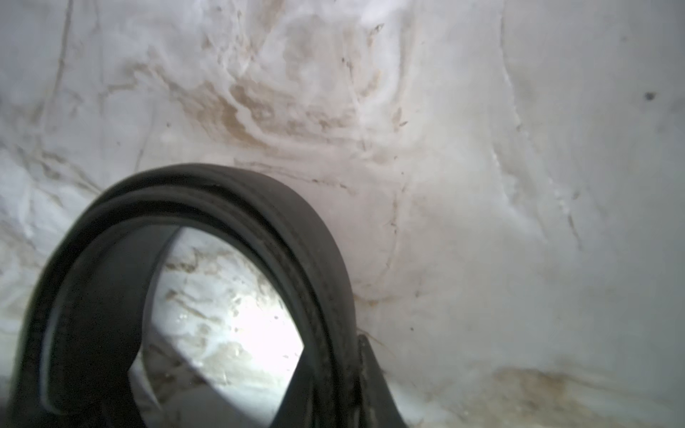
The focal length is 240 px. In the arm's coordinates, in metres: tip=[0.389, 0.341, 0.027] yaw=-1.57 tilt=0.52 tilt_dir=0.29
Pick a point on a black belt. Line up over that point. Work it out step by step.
Black belt: pixel (79, 344)
Going straight down, the gripper lands at: (338, 349)
Gap right in the image: about -0.103 m
Gap up in the image: about 0.000 m
Image right, in the arm's axes = (cos(yaw), sin(yaw)) = (cos(-1.57), sin(-1.57)) = (0.001, -1.000)
Image up, in the arm's axes = (-sin(yaw), cos(yaw)) = (1.000, 0.001)
Move = gap right * image right + gap up * image up = -0.103 * (0.001, -1.000) + 0.000 * (1.000, 0.001) = (0.000, 0.103) m
New position = tip + move = (0.389, 0.341) + (0.000, 0.103) = (0.389, 0.444) m
Distance to move = sqrt(0.000^2 + 0.103^2) = 0.103 m
Lined up before the move (within 0.02 m)? 0.103 >= 0.02, so no
